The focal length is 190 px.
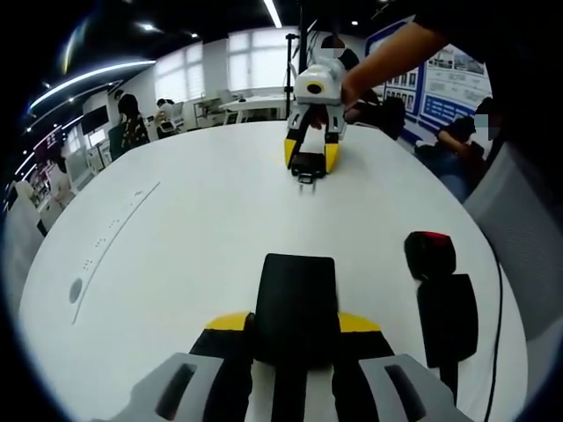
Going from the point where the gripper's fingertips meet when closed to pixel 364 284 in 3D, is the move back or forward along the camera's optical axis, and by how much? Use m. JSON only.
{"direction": "forward", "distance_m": 0.029}

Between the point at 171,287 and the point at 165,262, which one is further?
the point at 165,262

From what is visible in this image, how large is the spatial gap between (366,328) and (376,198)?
19.7cm

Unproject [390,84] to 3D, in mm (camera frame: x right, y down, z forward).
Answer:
(1626, -2325, 2067)

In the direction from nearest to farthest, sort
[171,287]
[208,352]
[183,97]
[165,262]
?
[208,352], [171,287], [165,262], [183,97]

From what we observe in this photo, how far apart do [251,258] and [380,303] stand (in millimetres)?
120

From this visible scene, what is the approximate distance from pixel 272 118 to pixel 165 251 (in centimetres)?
272.1

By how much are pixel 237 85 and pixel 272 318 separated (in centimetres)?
416.4

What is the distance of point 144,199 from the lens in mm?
255

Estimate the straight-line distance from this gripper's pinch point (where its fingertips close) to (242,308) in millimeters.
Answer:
44

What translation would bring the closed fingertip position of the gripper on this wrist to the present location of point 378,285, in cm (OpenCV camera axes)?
(7.2, -0.8, 2.7)

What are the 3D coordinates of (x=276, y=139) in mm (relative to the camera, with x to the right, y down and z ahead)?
(-35, -217, 428)

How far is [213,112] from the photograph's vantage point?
3.186m

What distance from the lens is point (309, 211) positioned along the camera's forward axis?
8.49 inches

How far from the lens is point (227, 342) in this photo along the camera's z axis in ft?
0.233

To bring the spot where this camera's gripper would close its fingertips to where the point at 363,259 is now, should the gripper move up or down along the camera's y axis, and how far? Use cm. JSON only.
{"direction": "up", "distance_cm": 2.7}

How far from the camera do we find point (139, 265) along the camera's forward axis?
6.07 inches

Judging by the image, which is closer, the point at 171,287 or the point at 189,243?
the point at 171,287

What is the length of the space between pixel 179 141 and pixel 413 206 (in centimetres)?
69.6

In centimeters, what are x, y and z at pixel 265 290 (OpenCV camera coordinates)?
(-1.5, 3.8, 10.6)

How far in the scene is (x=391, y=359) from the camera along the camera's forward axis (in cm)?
5.4

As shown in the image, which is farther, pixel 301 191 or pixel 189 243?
pixel 301 191

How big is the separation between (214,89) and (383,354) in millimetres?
4342

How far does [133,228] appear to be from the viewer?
19.9 centimetres

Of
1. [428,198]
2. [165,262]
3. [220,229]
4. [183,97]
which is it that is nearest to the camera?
[165,262]

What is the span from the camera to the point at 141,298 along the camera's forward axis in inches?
4.99

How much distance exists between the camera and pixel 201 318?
12.2cm
